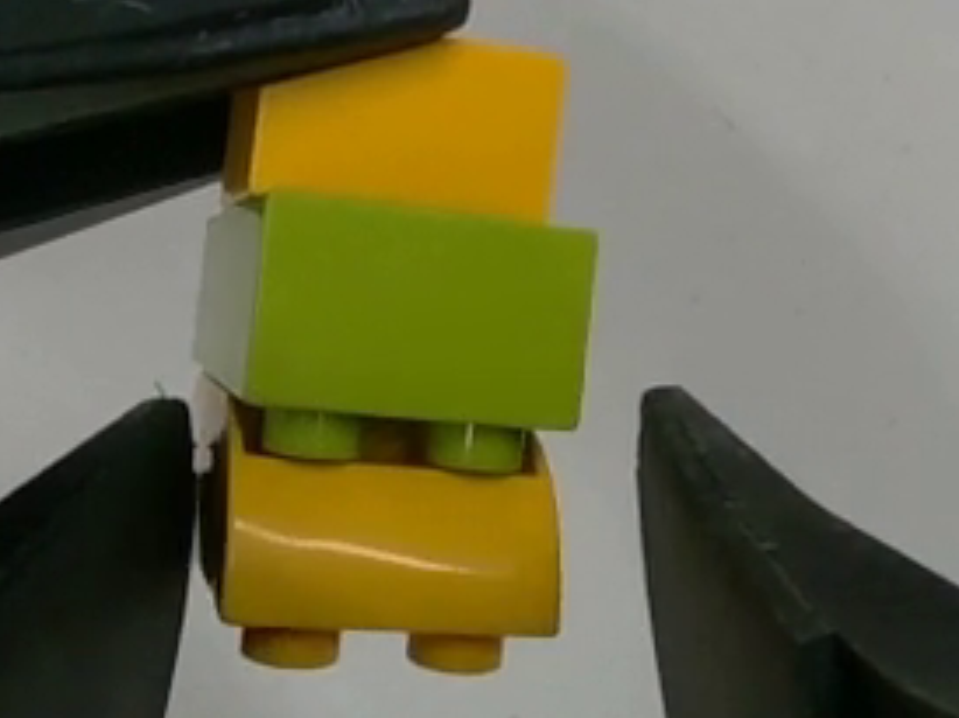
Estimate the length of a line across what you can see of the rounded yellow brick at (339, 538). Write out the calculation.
Actual span ≈ 3.1 cm
Edges: (208, 527), (557, 557)
Span in the image = √((557 - 208)² + (557 - 527)²) = 350 px
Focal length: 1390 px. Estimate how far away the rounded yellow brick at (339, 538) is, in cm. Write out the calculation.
Distance = focal length × actual span / span in the image = 1390 × 3.1 / 350 = 12.3 cm
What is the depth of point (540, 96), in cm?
13.8
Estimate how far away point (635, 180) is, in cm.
53.2
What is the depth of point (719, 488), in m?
0.112
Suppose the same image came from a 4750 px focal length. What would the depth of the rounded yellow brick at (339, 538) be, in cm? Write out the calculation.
Distance = focal length × actual span / span in the image = 4750 × 3.1 / 350 = 42.1 cm
